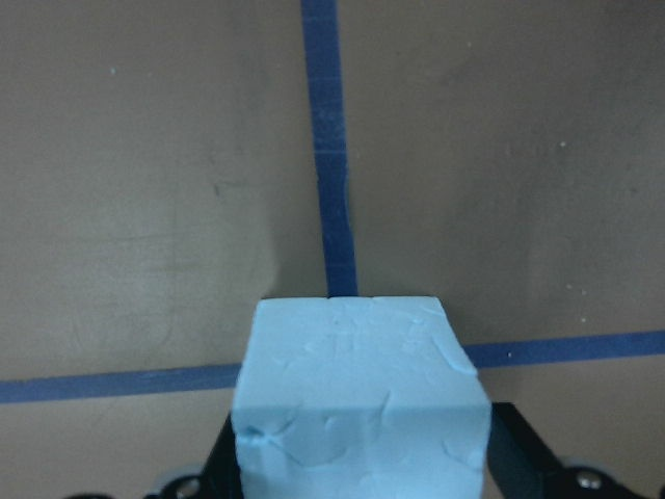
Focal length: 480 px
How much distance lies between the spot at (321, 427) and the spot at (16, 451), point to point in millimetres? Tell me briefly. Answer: Around 146 mm, point to point.
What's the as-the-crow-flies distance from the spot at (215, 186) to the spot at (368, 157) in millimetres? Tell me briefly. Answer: Estimated: 48 mm.
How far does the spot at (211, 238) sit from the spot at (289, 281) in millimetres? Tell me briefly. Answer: That's roughly 29 mm.
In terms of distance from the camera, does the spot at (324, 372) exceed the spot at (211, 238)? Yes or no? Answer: no
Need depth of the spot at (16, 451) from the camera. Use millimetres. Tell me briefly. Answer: 185 mm from the camera.
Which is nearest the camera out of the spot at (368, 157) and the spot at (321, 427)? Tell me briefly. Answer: The spot at (321, 427) sits closer.
